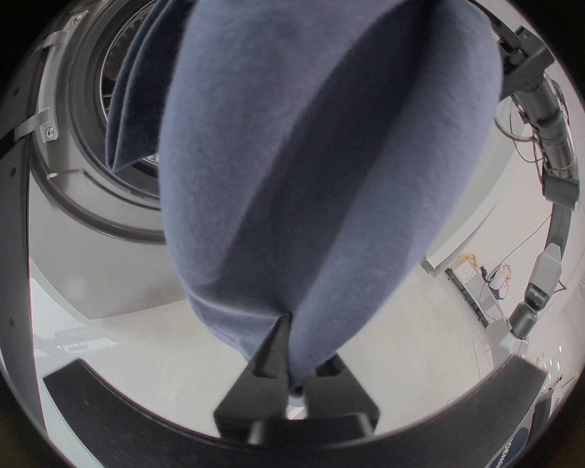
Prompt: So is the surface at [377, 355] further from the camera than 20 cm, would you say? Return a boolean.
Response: true

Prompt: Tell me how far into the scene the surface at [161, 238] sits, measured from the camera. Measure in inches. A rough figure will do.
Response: 8 in

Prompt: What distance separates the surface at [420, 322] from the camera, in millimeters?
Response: 709 mm

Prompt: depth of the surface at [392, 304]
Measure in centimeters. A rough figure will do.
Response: 72 cm

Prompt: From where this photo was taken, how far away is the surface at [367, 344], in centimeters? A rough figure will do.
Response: 48 cm

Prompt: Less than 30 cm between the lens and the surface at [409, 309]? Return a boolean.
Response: false

